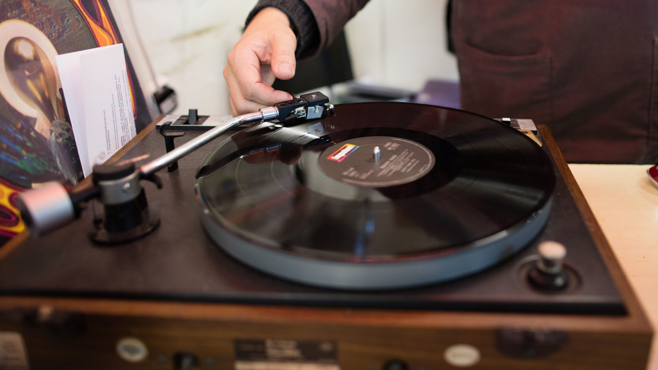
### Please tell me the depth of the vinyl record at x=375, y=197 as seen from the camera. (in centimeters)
54.5 centimeters

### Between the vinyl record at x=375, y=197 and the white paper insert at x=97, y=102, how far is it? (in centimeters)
34.2 centimeters

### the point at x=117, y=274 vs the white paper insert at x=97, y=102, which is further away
the white paper insert at x=97, y=102

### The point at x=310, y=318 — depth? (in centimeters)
47.6 centimeters

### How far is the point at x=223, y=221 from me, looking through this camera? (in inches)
20.4 inches

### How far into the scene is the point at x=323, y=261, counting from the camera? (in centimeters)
47.8 centimeters

